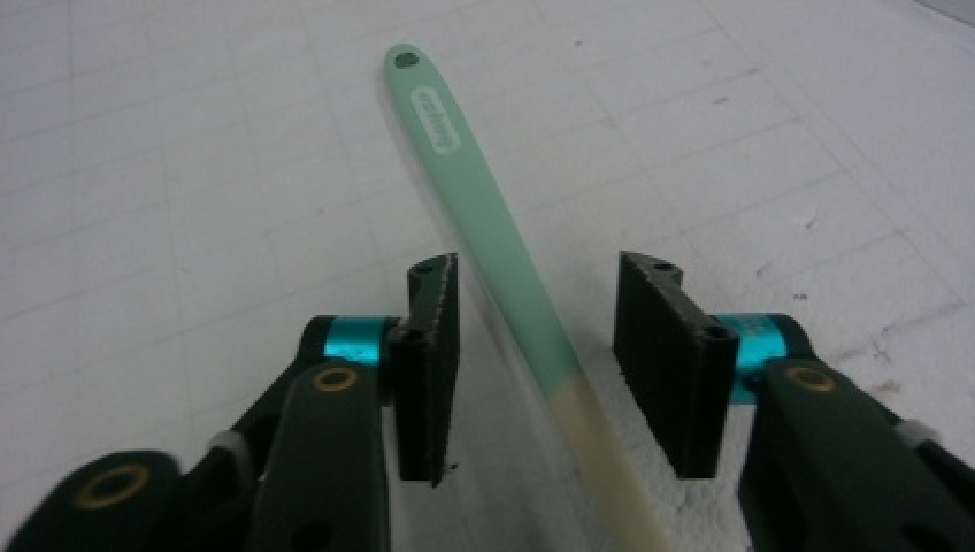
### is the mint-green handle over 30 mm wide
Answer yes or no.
no

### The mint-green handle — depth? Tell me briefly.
Looking through the camera, the mint-green handle is about 128 mm away.

